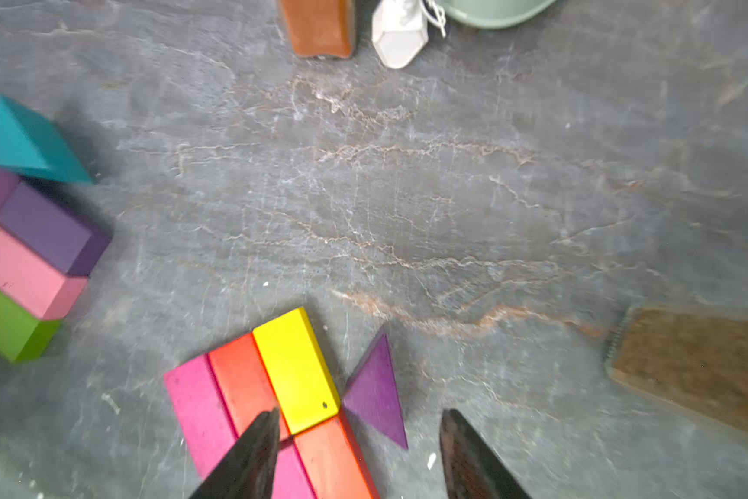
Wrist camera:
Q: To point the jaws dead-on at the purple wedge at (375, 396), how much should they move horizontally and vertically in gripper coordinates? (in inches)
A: 0.3 inches to the right / 1.6 inches down
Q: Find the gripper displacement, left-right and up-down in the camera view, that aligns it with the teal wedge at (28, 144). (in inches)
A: 7.7 inches to the left / 2.7 inches up
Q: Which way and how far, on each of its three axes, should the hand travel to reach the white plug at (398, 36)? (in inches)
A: 0.8 inches to the right / 4.7 inches up / 5.5 inches forward
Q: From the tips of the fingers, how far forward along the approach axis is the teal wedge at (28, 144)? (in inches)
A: ~4.6 inches
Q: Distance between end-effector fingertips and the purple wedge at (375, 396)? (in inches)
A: ~2.4 inches
